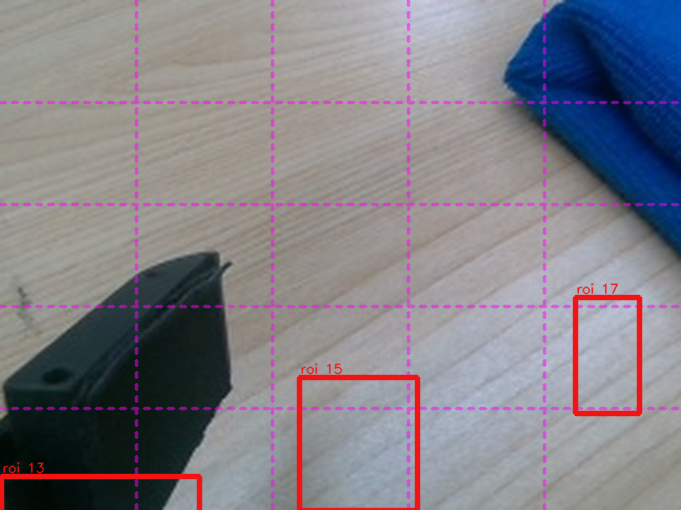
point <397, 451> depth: 5.0 in
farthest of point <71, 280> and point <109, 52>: point <109, 52>
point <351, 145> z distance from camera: 6.8 in
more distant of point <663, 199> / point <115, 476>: point <663, 199>
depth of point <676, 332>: 5.2 in
